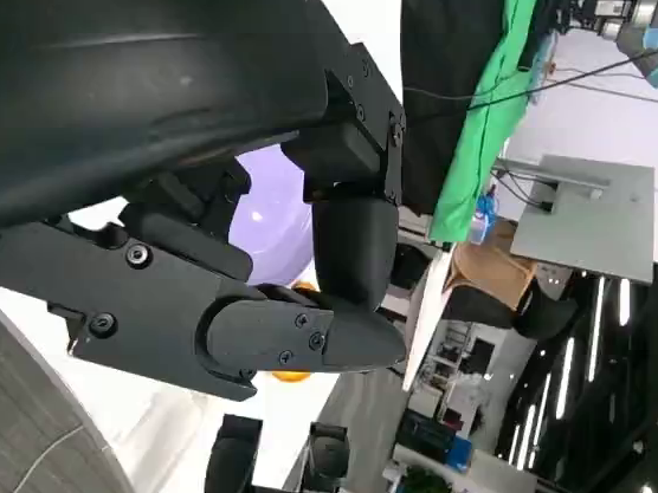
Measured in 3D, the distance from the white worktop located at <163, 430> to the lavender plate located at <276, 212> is 20.0 centimetres.
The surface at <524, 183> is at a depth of 153.2 centimetres.
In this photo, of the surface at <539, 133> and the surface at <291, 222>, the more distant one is the surface at <539, 133>.
